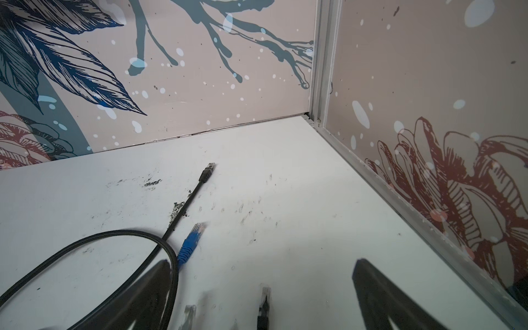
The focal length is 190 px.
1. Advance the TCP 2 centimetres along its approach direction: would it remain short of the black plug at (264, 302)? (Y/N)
Y
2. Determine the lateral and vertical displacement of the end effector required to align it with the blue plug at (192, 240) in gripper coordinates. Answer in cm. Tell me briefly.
Go 8.2 centimetres left and 9.2 centimetres down.
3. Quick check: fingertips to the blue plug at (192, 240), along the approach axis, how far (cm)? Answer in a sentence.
In the pointing direction, the distance still to close between the jaws and the blue plug at (192, 240) is 9.9 centimetres.
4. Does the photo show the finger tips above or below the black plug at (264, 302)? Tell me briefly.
The finger tips appear above the black plug at (264, 302) in the photo.
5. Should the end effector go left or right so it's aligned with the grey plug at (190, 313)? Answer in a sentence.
Relative to the end effector, the grey plug at (190, 313) falls on the left.
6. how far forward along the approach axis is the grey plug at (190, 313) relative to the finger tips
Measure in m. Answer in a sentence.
In the pointing direction, the distance still to close between the jaws and the grey plug at (190, 313) is 0.034 metres.
